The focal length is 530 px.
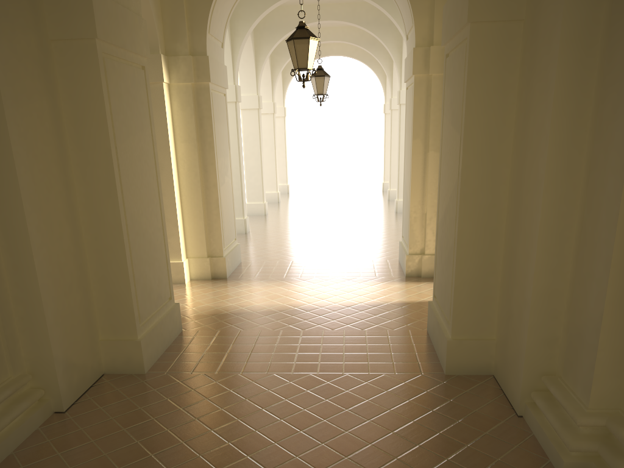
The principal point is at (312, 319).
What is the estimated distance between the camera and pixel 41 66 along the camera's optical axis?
508cm

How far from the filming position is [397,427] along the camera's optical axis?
5.01m

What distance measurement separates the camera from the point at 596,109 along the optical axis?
413cm

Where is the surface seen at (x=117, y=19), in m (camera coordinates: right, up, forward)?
(-2.05, 3.16, 5.63)

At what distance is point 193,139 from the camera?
971 cm

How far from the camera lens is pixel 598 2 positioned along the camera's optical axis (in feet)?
13.1

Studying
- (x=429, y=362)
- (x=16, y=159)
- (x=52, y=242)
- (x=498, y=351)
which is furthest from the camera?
(x=429, y=362)

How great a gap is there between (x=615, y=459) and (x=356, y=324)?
428 cm

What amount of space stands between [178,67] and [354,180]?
81.9 ft

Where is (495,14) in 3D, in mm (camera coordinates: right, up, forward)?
(1682, 2800, 4902)

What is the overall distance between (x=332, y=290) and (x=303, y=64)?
145 inches

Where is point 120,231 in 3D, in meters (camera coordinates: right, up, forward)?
(-2.09, 0.95, 5.83)

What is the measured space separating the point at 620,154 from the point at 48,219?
4.94m

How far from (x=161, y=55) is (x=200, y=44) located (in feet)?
2.44

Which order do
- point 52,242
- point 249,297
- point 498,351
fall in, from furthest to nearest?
1. point 249,297
2. point 498,351
3. point 52,242

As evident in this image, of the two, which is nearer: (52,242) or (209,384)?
(52,242)

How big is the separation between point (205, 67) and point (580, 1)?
693cm

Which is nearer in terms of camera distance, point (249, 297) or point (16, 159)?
point (16, 159)

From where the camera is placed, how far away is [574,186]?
4.43m

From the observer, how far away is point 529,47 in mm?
4769

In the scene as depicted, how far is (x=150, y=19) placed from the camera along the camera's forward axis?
28.7 feet

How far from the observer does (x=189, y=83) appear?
9399 mm

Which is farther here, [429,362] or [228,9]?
[228,9]
